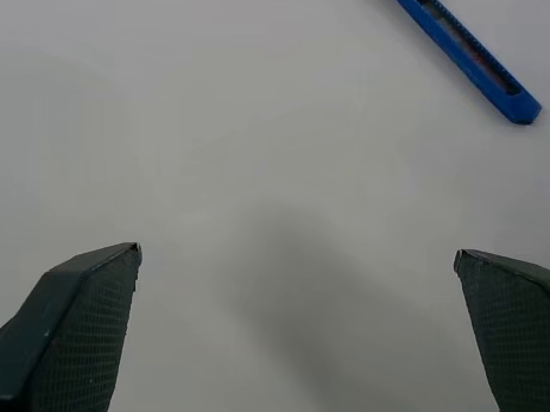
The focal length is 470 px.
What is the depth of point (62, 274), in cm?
7.3
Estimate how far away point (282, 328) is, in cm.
13.1
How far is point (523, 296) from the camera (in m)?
0.076
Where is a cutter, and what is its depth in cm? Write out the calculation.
Location: (454, 36)
Edge pixels: (440, 48), (463, 26)
Apparent size = √((463 − 440)² + (48 − 26)²) = 32 px
Real size ≈ 1.2 cm
Depth = focal length × real size ÷ apparent size = 470 × 1.2 ÷ 32 = 17.6 cm
